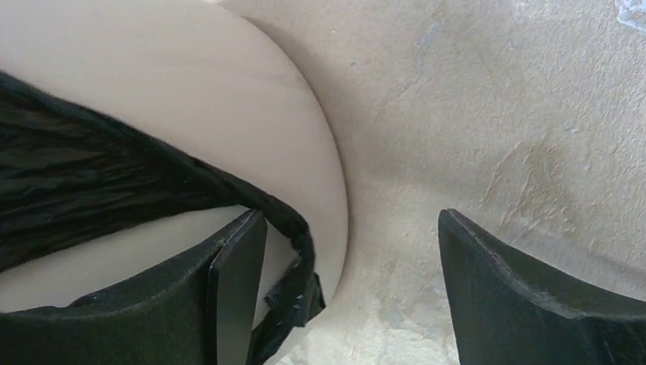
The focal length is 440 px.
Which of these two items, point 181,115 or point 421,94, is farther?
point 421,94

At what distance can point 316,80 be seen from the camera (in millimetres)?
209

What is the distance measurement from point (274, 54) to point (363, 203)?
82 millimetres

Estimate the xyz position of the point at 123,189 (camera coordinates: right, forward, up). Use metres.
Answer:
(-0.057, 0.129, -0.002)

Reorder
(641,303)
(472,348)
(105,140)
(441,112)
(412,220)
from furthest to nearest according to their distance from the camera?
(412,220) → (441,112) → (105,140) → (472,348) → (641,303)

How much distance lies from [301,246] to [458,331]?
0.229ft

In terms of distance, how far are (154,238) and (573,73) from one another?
0.454ft

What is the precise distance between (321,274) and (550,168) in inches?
4.29

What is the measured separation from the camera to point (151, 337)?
6.9 cm

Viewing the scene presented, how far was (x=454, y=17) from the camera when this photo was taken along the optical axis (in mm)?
151

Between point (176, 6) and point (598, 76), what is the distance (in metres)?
0.158

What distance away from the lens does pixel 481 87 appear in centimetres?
15.1

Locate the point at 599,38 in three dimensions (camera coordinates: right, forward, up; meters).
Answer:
(0.082, 0.121, 0.043)

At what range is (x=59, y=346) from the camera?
0.052 metres

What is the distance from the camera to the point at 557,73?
0.433ft

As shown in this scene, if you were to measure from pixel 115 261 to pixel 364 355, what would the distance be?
15.7 cm

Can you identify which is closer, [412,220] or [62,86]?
[62,86]

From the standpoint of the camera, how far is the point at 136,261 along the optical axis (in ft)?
0.423

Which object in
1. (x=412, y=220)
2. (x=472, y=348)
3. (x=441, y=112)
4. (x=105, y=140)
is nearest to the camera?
(x=472, y=348)

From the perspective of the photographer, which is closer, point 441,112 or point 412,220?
point 441,112

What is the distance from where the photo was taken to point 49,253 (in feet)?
0.379

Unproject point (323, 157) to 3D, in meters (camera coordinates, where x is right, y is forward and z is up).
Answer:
(0.001, 0.197, 0.012)

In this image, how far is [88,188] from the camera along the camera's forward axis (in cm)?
12.3
